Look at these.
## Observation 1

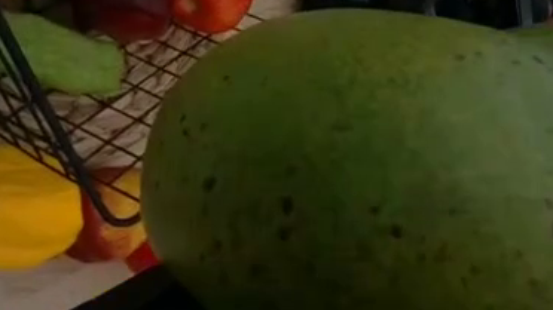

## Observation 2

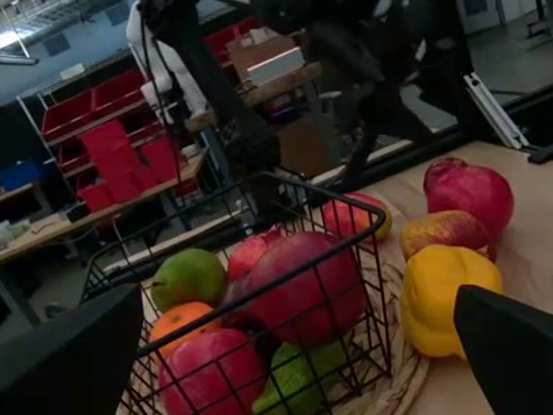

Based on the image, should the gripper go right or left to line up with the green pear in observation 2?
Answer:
left
